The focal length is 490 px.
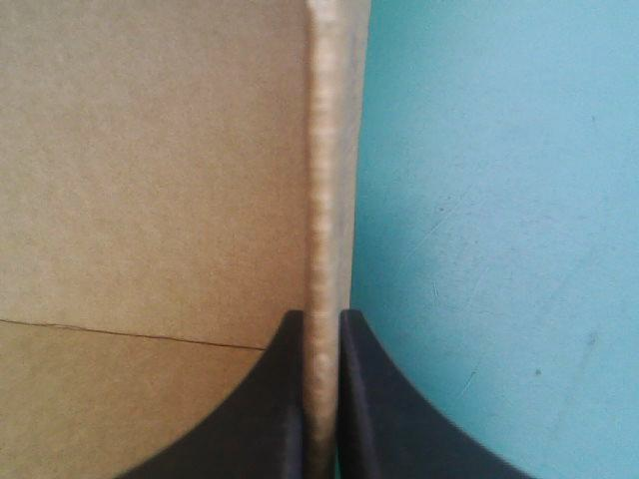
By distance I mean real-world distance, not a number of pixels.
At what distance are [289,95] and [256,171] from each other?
0.027m

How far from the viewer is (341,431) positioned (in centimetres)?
9.4

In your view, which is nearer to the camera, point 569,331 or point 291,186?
point 291,186

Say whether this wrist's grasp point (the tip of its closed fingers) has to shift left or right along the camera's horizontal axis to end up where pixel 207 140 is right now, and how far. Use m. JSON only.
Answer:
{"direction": "left", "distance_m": 0.039}

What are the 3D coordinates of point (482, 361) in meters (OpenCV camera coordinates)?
(0.102, 0.091, 0.310)

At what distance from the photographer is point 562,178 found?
326 mm

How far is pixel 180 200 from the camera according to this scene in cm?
17.2

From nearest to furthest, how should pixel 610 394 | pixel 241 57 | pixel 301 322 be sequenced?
pixel 301 322, pixel 241 57, pixel 610 394

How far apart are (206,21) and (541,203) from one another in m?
0.254

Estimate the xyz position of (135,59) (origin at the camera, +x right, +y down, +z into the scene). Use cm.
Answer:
(-5.9, -5.1, 16.0)

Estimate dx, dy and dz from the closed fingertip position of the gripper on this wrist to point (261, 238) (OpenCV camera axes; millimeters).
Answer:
(-21, -25, 50)

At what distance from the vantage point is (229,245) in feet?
0.573

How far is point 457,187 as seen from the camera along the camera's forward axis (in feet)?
1.108

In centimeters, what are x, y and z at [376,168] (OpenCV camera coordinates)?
(4.2, -3.4, 35.1)

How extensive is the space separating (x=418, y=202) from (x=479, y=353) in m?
0.105

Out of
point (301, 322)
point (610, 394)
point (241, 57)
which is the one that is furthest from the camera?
point (610, 394)

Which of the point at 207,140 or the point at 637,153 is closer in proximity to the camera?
the point at 207,140

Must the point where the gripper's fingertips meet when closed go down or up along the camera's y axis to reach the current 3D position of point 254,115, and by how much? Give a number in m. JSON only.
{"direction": "up", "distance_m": 0.065}

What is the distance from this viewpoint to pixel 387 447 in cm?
6.7

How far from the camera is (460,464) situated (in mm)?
62

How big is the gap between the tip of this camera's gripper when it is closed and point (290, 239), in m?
0.055

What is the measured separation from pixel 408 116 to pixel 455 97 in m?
0.035

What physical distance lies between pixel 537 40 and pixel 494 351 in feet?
0.711

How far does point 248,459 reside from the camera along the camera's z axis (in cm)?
6.2

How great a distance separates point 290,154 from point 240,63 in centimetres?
3.2

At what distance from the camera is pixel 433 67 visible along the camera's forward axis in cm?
36.0

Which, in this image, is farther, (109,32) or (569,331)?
(569,331)
